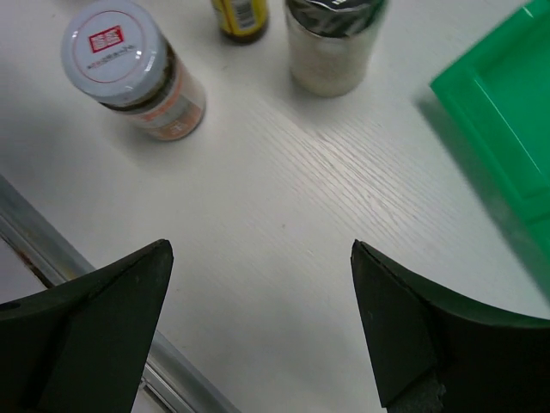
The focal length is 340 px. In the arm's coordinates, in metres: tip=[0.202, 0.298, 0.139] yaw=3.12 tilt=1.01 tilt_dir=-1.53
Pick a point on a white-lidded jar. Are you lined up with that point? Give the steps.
White-lidded jar: pixel (119, 59)
Going straight down, the gripper lands at: (282, 250)
Error right in the picture ≈ -0.088 m
Error up in the picture ≈ 0.108 m
Picture right, in the arm's axes = (cos(yaw), sin(yaw)) = (cos(3.12), sin(3.12)) = (-1.000, 0.022)
Picture up, in the arm's axes = (-sin(yaw), cos(yaw)) = (-0.022, -1.000)
Move = error right × picture right + error up × picture up = -0.088 × (-1.000, 0.022) + 0.108 × (-0.022, -1.000) = (0.086, -0.110) m
Target = tip + move = (0.202, 0.298) + (0.086, -0.110) = (0.288, 0.188) m
Length of the move = √(0.086² + (-0.110)²) = 0.140 m
Lined up (within 0.02 m)? 0.140 ≥ 0.02, so no
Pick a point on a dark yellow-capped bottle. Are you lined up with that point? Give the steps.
Dark yellow-capped bottle: pixel (243, 19)
Going straight down, the gripper lands at: (282, 250)
Error right in the picture ≈ -0.029 m
Error up in the picture ≈ 0.175 m
Picture right, in the arm's axes = (cos(yaw), sin(yaw)) = (cos(3.12), sin(3.12)) = (-1.000, 0.022)
Picture up, in the arm's axes = (-sin(yaw), cos(yaw)) = (-0.022, -1.000)
Move = error right × picture right + error up × picture up = -0.029 × (-1.000, 0.022) + 0.175 × (-0.022, -1.000) = (0.025, -0.176) m
Target = tip + move = (0.202, 0.298) + (0.025, -0.176) = (0.227, 0.122) m
Length of the move = √(0.025² + (-0.176)²) = 0.178 m
Lined up (within 0.02 m)? 0.178 ≥ 0.02, so no
